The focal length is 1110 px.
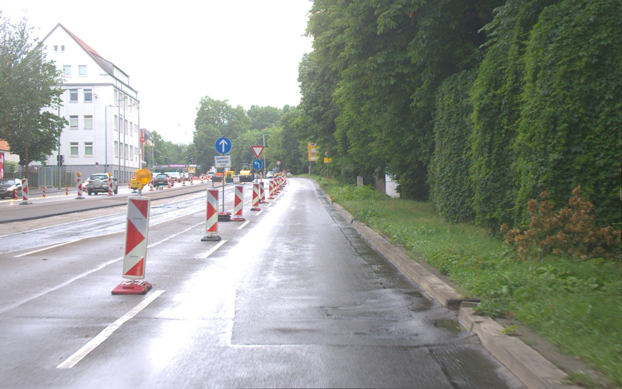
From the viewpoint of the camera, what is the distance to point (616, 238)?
16.5 metres

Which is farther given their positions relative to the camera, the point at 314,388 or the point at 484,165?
the point at 484,165

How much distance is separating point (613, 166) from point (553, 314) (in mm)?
8082

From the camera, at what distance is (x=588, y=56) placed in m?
17.9

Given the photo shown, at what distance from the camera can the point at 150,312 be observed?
1232 cm

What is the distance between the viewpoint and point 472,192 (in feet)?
94.8

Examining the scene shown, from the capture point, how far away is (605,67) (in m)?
17.8

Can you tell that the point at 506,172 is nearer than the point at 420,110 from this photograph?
Yes

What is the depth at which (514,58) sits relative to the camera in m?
22.6

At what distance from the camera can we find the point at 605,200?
58.1 ft

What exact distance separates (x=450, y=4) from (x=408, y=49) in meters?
4.28

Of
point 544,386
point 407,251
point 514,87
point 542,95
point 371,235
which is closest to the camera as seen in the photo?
point 544,386

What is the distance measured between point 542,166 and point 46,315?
9337mm

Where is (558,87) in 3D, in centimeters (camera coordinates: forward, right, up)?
(1801, 406, 166)

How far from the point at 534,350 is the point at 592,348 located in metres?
0.48

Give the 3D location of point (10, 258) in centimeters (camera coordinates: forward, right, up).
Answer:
(1989, -534, -121)

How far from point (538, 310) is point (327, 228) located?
21813mm

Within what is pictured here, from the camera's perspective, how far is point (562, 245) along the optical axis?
53.2ft

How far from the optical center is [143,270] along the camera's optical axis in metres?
14.8

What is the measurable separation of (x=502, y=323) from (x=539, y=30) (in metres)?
11.4

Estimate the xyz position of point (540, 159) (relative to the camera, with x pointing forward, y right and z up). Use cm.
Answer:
(1847, 386, 52)

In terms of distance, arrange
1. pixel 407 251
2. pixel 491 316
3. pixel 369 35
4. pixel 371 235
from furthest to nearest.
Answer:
pixel 369 35
pixel 371 235
pixel 407 251
pixel 491 316

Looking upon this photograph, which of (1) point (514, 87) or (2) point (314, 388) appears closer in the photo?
(2) point (314, 388)
